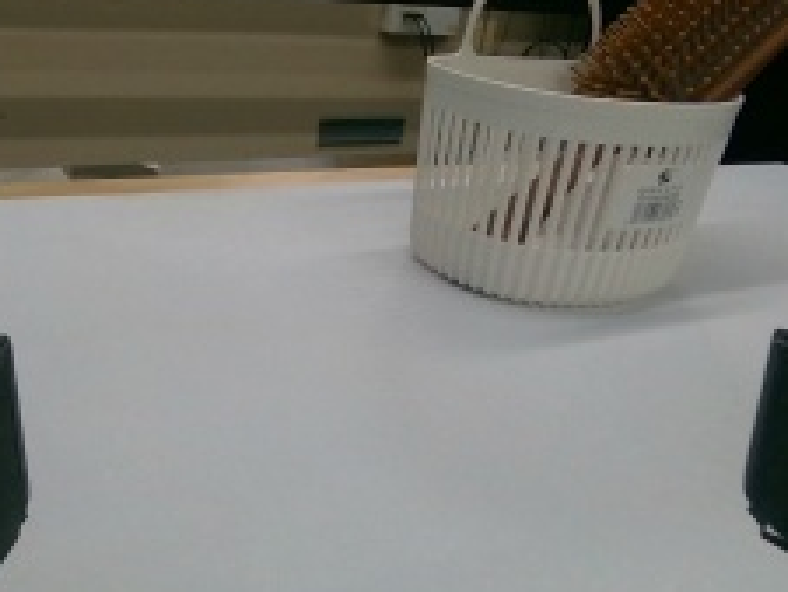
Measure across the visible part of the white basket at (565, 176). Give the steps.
Actual span ≈ 14.0 cm
Opposite edges: (430, 86), (704, 194)
Span in the image = √((704 - 430)² + (194 - 86)²) = 295 px
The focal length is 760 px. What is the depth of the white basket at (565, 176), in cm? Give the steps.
Depth = focal length × actual span / span in the image = 760 × 14.0 / 295 = 36.1 cm
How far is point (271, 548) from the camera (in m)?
0.212
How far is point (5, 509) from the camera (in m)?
0.084
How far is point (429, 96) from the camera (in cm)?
37.0
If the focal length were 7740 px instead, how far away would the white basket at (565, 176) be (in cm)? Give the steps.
Depth = focal length × actual span / span in the image = 7740 × 14.0 / 295 = 367.3 cm
